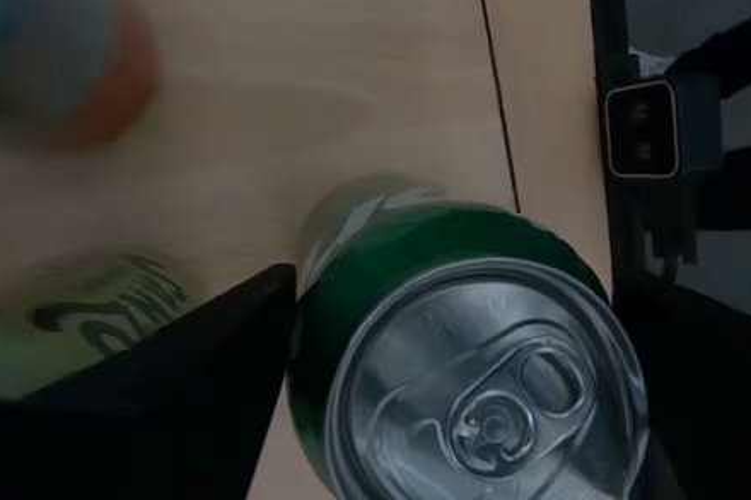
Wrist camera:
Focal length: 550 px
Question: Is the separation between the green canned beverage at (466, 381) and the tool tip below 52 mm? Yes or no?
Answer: yes

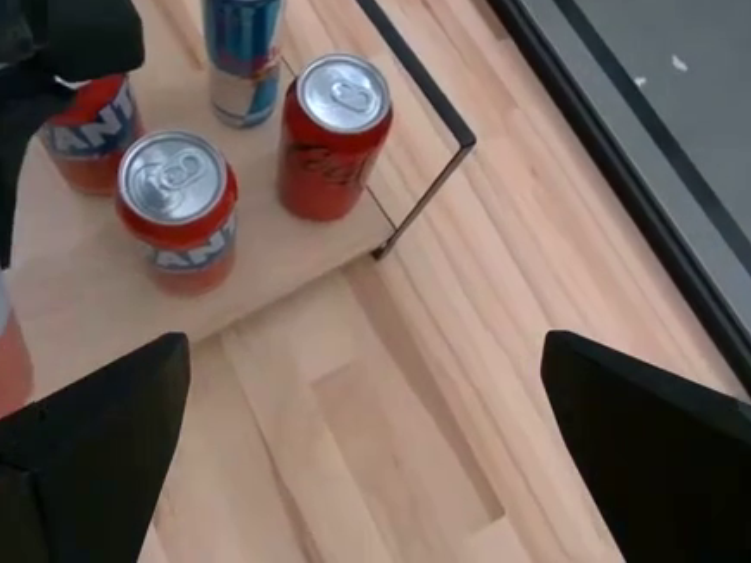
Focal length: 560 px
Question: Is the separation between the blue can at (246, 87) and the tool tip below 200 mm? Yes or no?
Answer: no

